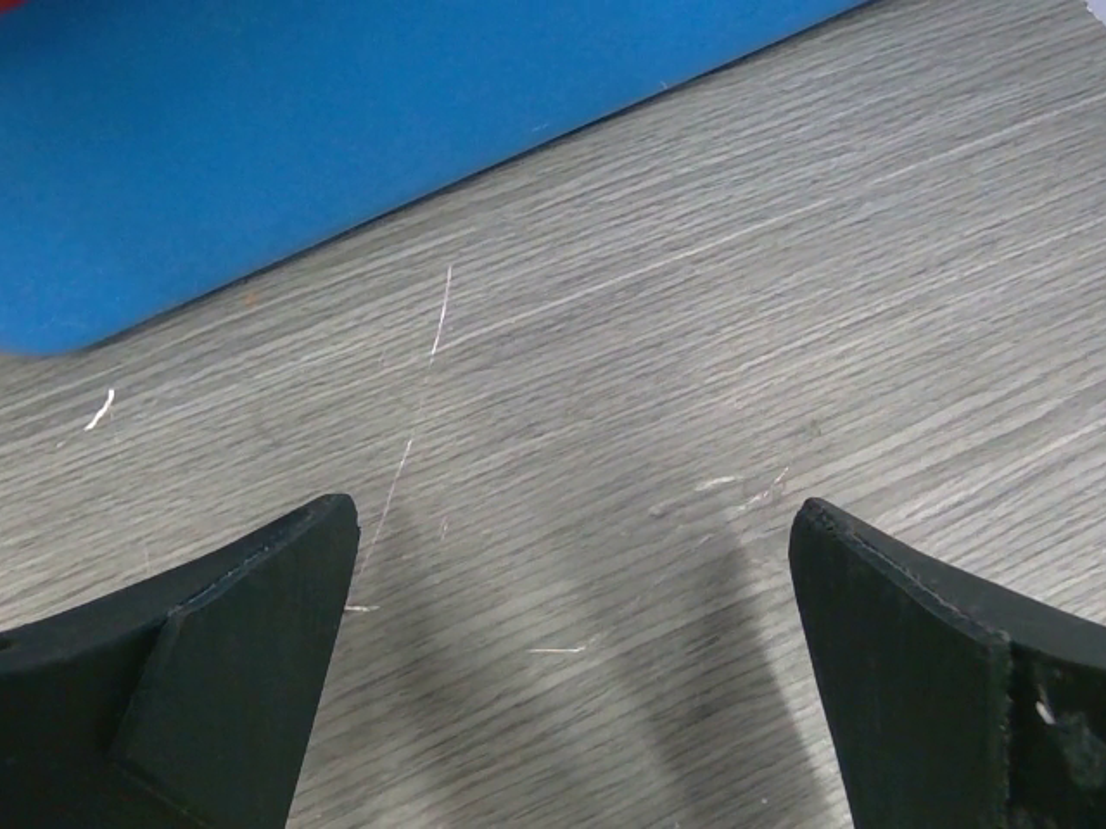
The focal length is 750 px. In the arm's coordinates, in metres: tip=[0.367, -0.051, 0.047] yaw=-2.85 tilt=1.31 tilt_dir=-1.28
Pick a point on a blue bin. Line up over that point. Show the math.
Blue bin: at (204, 140)
Spot straight below the gripper: (571, 555)
Offset right in the image ≈ -0.073 m
Offset up in the image ≈ 0.068 m
Image right, in the arm's axes = (cos(yaw), sin(yaw)) = (cos(-2.85), sin(-2.85)) = (-0.958, -0.287)
Image up, in the arm's axes = (-sin(yaw), cos(yaw)) = (0.287, -0.958)
Move = offset right × image right + offset up × image up = -0.073 × (-0.958, -0.287) + 0.068 × (0.287, -0.958) = (0.089, -0.044) m
Target = tip + move = (0.367, -0.051) + (0.089, -0.044) = (0.456, -0.095) m
Length of the move = √(0.089² + (-0.044)²) = 0.099 m
Lined up before the move (within 0.02 m)? 0.099 ≥ 0.02, so no
